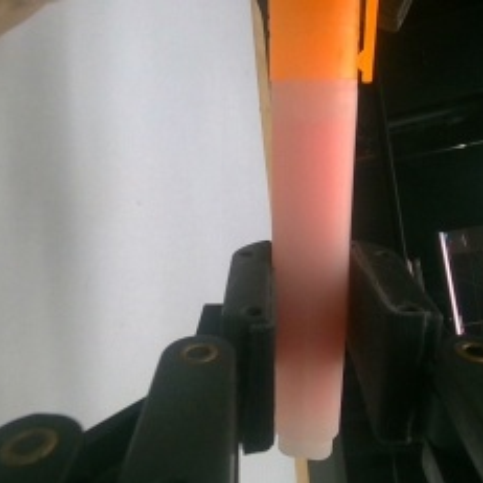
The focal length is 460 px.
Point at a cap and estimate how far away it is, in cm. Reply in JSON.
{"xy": [314, 38], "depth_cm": 8.7}
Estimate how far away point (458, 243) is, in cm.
171.5
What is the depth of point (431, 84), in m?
1.385
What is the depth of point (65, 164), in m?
0.201
